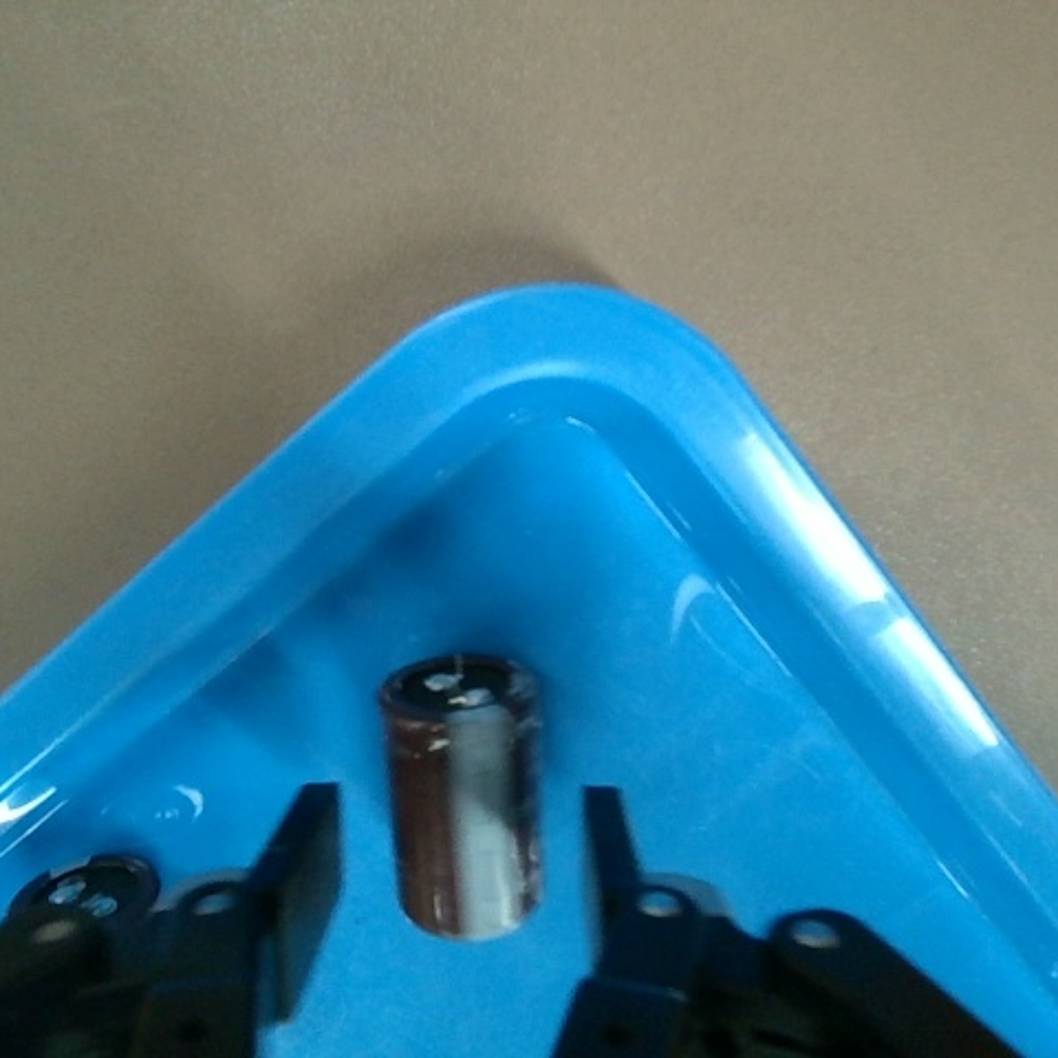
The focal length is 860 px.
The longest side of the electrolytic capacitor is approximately 2.1 inches.
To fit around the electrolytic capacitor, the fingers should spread 1.0 inches.
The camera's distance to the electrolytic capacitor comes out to 6.1 inches.
